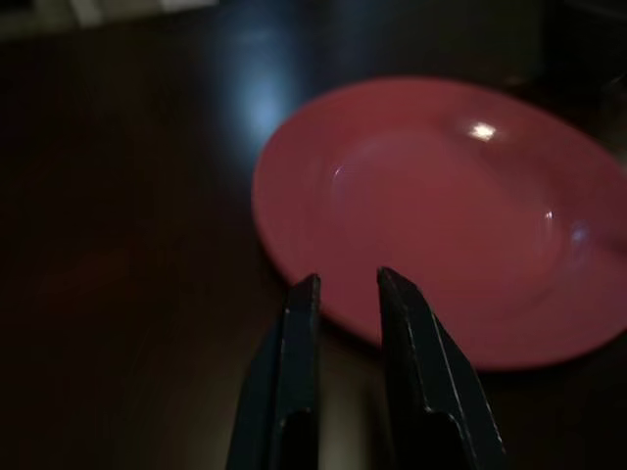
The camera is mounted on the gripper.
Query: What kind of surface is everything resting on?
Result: It's a dark, slightly shiny surface, like a tabletop.
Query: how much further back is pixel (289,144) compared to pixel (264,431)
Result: 16.1 cm more distance.
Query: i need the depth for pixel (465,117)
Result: Somewhere near 25.9 cm.
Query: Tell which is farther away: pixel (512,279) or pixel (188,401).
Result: The farther one is pixel (512,279).
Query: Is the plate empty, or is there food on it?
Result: The plate looks empty.
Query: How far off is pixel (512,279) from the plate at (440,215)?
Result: roughly 4.7 cm
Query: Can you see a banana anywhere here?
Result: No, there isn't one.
